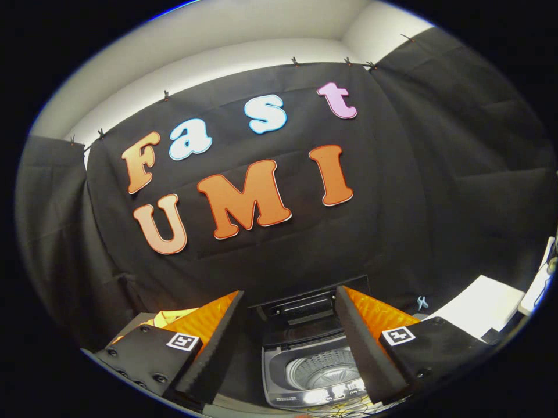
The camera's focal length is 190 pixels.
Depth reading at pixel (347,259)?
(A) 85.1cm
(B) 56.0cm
(A)
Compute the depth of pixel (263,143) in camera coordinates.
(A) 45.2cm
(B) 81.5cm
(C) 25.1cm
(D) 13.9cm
(B)
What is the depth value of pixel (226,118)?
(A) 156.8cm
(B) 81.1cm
(B)
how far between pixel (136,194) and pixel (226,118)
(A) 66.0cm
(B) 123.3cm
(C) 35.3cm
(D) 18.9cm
(A)
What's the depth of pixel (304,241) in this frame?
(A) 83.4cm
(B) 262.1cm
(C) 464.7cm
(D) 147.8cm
(A)
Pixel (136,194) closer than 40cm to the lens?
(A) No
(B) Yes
(A)
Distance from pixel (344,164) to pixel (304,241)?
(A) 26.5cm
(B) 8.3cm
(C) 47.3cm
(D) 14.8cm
(C)
